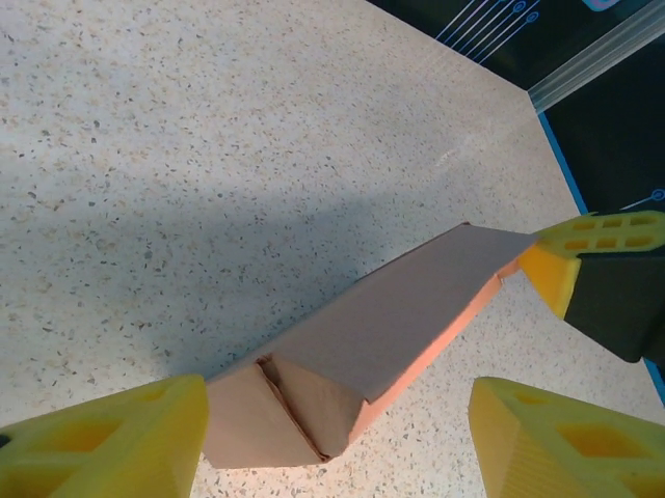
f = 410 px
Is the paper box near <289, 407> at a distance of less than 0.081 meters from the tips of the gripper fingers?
yes
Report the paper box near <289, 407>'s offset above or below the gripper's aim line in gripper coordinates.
down: 0.040 meters
